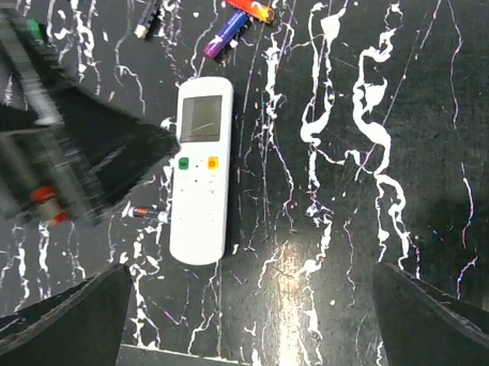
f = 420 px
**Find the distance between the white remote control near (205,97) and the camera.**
about 32.4 cm

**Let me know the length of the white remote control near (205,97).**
about 14.6 cm

